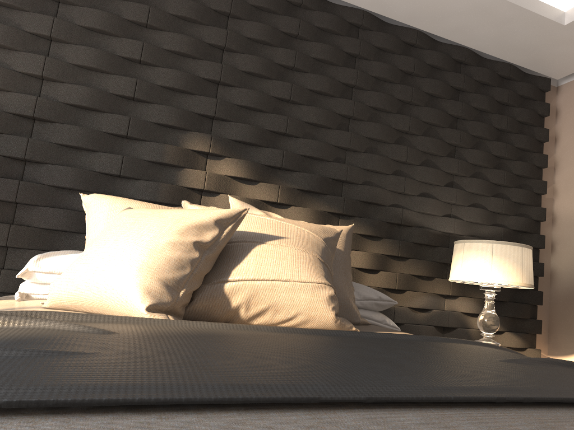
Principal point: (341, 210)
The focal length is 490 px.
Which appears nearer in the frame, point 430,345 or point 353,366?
point 353,366

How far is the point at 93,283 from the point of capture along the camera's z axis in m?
1.38

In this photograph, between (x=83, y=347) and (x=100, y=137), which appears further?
(x=100, y=137)

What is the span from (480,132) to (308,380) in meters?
2.91

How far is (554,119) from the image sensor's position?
3819mm

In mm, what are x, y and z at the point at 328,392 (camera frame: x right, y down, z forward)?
(-18, 265, 715)

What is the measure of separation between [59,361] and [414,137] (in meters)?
2.72

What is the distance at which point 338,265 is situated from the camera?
6.83 ft

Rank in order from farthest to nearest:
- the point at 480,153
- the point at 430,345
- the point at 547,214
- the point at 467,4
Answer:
1. the point at 547,214
2. the point at 480,153
3. the point at 467,4
4. the point at 430,345

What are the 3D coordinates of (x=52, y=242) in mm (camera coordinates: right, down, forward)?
(-1327, 150, 2269)

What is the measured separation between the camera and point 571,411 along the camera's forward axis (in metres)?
0.88

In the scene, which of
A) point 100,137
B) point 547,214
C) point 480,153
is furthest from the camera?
point 547,214

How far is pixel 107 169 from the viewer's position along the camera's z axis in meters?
2.37

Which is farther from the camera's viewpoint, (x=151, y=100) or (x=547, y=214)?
(x=547, y=214)

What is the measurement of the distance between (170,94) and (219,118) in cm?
27

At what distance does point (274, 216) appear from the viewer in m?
2.14

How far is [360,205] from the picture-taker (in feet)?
9.68

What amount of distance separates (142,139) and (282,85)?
2.69 feet

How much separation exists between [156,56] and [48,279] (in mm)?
1265

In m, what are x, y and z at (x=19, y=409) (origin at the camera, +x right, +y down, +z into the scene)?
(-0.37, 0.23, 0.57)

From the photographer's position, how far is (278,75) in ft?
9.24

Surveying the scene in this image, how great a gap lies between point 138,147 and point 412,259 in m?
1.69

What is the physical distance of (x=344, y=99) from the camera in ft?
9.72
